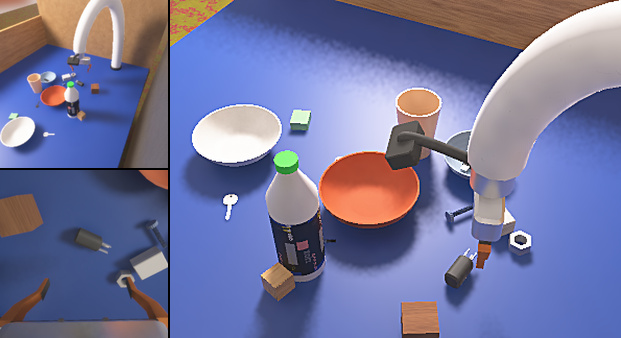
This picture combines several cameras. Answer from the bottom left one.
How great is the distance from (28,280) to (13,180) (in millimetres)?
191

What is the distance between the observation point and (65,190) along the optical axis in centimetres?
21.2

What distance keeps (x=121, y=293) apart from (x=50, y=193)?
24.9 centimetres

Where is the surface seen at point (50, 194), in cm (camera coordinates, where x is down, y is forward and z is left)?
(-9.5, 21.7, 5.3)

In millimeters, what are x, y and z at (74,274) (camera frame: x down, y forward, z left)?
(45, 284, 19)

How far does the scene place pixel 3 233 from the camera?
0.658 feet

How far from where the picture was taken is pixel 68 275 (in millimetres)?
286

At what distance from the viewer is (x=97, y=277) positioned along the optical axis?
0.284 m

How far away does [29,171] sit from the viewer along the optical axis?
0.671 feet

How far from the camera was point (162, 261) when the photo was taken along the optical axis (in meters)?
0.225

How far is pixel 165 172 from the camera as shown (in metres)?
0.179

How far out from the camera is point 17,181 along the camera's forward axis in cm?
21.2

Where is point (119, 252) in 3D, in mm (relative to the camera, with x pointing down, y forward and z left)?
(-2, 254, -69)

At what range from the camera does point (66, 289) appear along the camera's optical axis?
30.3 centimetres
